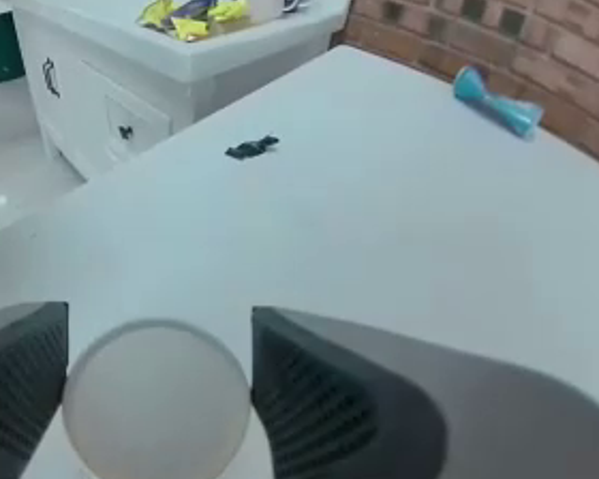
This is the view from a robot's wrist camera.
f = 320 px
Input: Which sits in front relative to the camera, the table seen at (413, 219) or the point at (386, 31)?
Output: table seen at (413, 219)
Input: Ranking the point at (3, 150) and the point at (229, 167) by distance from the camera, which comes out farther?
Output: point at (3, 150)
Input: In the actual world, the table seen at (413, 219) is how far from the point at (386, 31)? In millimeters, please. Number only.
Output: 544
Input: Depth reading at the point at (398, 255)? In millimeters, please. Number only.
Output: 291
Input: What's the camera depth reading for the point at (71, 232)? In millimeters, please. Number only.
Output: 209
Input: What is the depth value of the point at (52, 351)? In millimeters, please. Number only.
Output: 88
